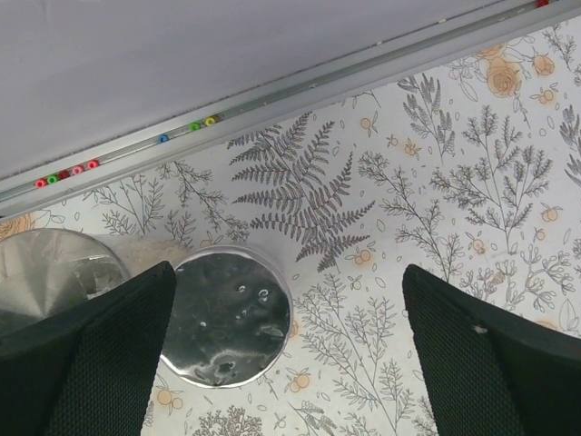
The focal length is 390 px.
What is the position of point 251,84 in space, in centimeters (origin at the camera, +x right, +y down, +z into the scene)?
(-3.4, -11.6, 34.2)

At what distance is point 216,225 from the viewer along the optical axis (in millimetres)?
305

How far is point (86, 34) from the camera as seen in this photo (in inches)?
7.82

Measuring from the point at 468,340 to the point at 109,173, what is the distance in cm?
33.4

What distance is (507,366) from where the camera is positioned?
0.251ft

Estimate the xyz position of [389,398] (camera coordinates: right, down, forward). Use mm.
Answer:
(79, 142, 304)

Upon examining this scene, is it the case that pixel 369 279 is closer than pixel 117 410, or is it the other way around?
pixel 117 410

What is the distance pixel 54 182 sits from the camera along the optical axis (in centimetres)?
35.3

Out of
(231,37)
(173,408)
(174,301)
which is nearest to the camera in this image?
(174,301)

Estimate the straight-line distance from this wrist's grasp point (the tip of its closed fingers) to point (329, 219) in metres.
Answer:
0.164

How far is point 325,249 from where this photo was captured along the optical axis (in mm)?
308

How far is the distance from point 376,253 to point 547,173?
0.527ft

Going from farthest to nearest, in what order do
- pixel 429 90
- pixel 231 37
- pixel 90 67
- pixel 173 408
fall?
pixel 429 90
pixel 173 408
pixel 231 37
pixel 90 67

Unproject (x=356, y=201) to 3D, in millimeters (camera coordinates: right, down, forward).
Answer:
(52, -13, 311)

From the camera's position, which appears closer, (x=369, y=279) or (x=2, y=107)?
(x=2, y=107)

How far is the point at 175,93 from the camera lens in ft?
0.994

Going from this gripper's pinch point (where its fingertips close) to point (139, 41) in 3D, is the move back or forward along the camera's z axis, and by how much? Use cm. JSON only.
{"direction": "forward", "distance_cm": 7.1}

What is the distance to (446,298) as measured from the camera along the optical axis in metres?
0.108

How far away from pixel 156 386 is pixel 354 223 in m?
0.197

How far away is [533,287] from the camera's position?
0.314 metres

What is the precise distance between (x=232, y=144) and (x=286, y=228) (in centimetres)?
7.8

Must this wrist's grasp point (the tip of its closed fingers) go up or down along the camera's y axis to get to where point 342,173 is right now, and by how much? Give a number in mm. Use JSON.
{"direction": "up", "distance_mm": 56}

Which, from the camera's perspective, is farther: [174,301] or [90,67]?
[90,67]

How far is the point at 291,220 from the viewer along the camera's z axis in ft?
1.010

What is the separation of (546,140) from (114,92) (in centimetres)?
33.8

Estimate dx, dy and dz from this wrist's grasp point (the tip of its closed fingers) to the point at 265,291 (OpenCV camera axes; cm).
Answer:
(-1.0, 0.9, 0.6)

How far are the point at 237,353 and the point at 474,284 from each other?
0.232m
